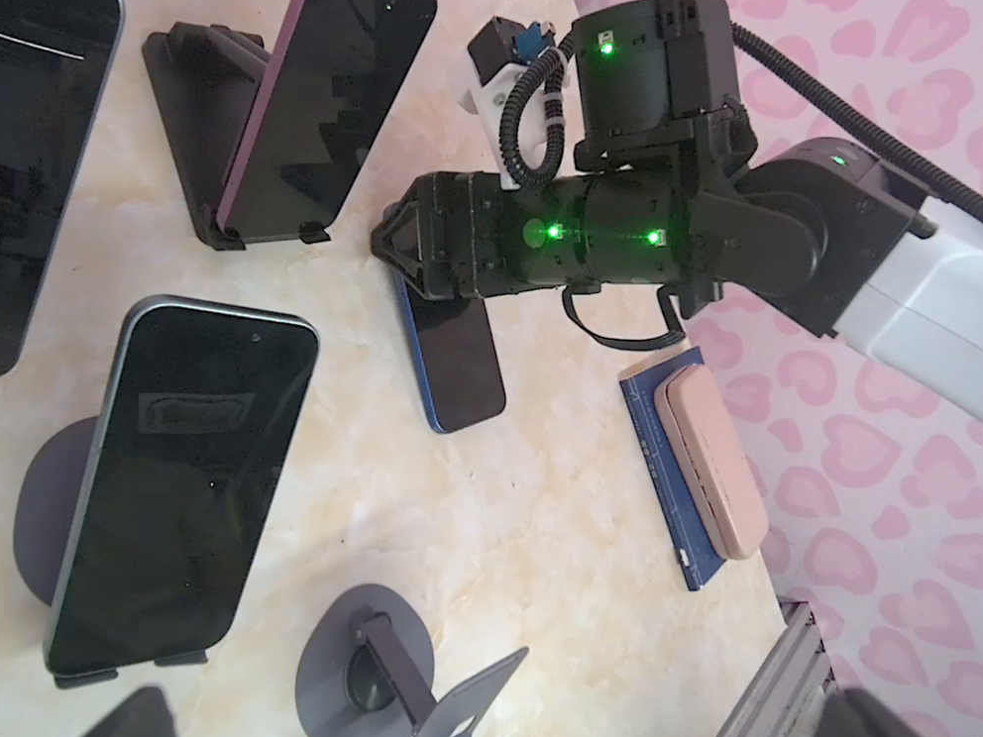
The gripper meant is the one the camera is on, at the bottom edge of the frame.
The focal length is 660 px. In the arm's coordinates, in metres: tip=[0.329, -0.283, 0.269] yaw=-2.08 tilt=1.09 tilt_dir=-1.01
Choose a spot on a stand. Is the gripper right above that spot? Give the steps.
Stand: at (364, 671)
Going straight down, the gripper lands at: (58, 692)
Gap right in the image ≈ 0.144 m
Gap up in the image ≈ 0.006 m
Image right, in the arm's axes = (cos(yaw), sin(yaw)) = (cos(-2.08), sin(-2.08)) = (-0.487, -0.873)
Image up, in the arm's axes = (-sin(yaw), cos(yaw)) = (0.873, -0.487)
Move = gap right × image right + gap up × image up = 0.144 × (-0.487, -0.873) + 0.006 × (0.873, -0.487) = (-0.065, -0.129) m
Target = tip + move = (0.329, -0.283) + (-0.065, -0.129) = (0.264, -0.412) m
Distance to move = √((-0.065)² + (-0.129)²) = 0.144 m
Lined up (within 0.02 m)? 0.144 ≥ 0.02, so no
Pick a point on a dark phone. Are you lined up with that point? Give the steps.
Dark phone: at (450, 332)
Going straight down, the gripper lands at: (58, 692)
Gap right in the image ≈ 0.191 m
Gap up in the image ≈ 0.204 m
Image right, in the arm's axes = (cos(yaw), sin(yaw)) = (cos(-2.08), sin(-2.08)) = (-0.487, -0.873)
Image up, in the arm's axes = (-sin(yaw), cos(yaw)) = (0.873, -0.487)
Move = gap right × image right + gap up × image up = 0.191 × (-0.487, -0.873) + 0.204 × (0.873, -0.487) = (0.085, -0.266) m
Target = tip + move = (0.329, -0.283) + (0.085, -0.266) = (0.414, -0.549) m
Distance to move = √(0.085² + (-0.266)²) = 0.279 m
Lined up (within 0.02 m)? 0.279 ≥ 0.02, so no
